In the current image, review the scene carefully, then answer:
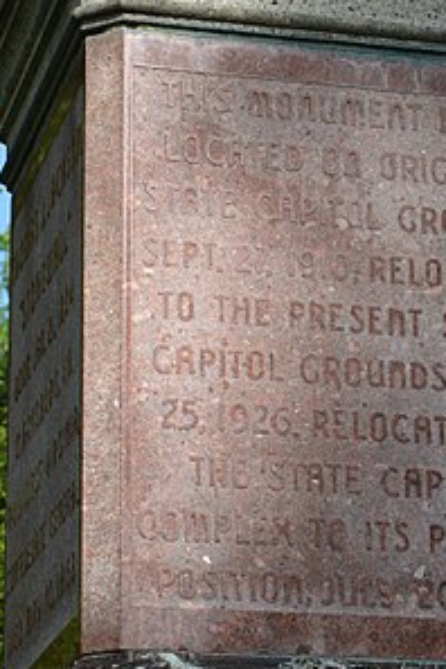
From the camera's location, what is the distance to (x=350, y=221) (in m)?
5.72

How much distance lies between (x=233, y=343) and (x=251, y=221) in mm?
326

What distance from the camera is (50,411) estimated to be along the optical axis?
6.03 m

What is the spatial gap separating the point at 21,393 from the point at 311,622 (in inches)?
62.2

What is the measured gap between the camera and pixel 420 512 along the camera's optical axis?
554cm

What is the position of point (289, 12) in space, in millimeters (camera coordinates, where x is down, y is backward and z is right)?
(-812, -5806, 168)

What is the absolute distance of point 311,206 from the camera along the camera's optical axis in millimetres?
5707

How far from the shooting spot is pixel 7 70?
6764 mm

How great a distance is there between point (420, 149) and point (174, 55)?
67 cm

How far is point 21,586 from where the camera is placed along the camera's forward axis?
20.9ft

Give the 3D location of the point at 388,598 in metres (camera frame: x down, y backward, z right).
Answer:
(0.63, -5.44, 0.39)

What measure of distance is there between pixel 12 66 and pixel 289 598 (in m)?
2.08

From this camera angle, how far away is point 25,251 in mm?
6723

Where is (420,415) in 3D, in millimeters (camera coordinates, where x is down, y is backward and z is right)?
(199, -5619, 484)

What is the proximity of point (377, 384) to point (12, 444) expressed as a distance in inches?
60.1

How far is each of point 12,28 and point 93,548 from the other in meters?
1.87

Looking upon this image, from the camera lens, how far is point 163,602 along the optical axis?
17.3ft

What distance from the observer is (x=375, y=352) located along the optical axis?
563 cm
